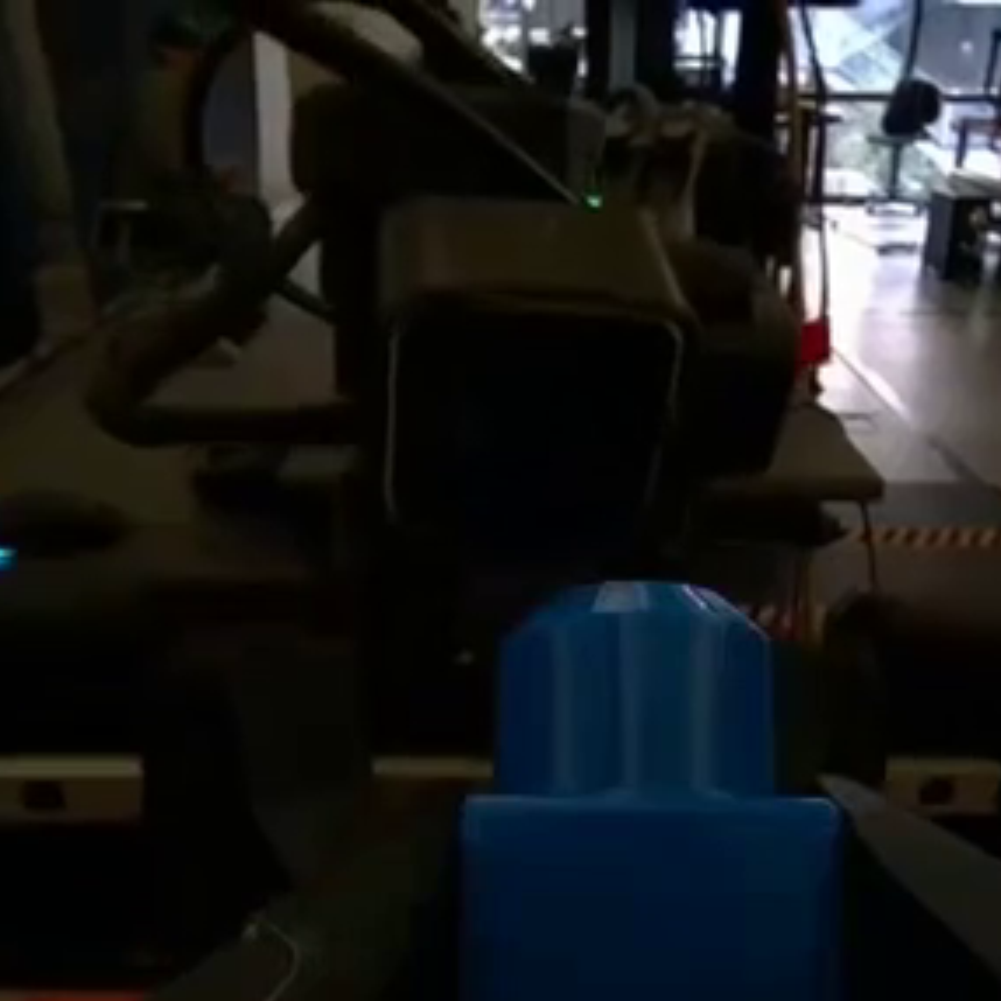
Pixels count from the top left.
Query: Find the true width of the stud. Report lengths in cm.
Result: Approx. 2.3 cm
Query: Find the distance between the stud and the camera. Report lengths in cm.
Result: Approx. 9.2 cm
